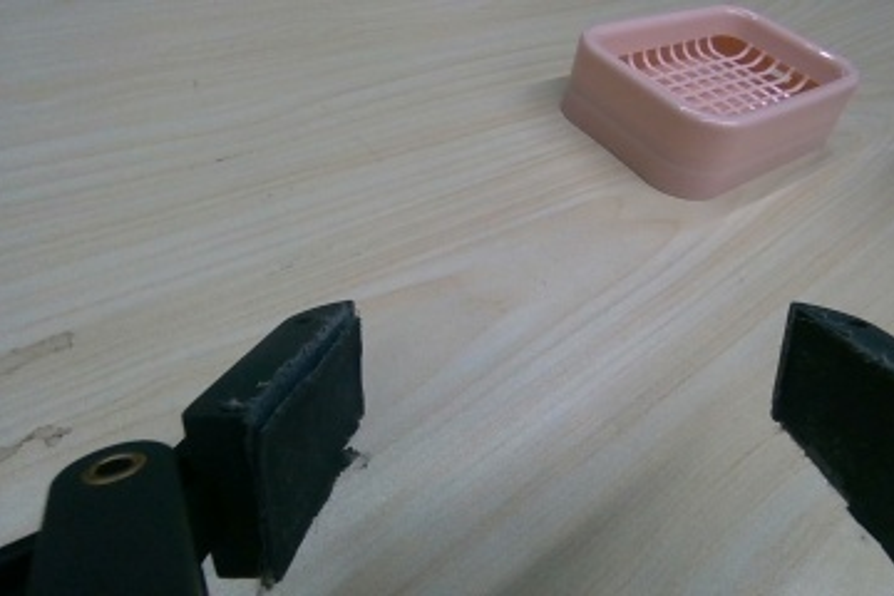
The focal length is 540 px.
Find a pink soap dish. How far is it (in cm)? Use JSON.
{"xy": [706, 93], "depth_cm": 24.4}
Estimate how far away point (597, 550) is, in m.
0.122
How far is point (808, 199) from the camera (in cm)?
22.9
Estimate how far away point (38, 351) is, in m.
0.131
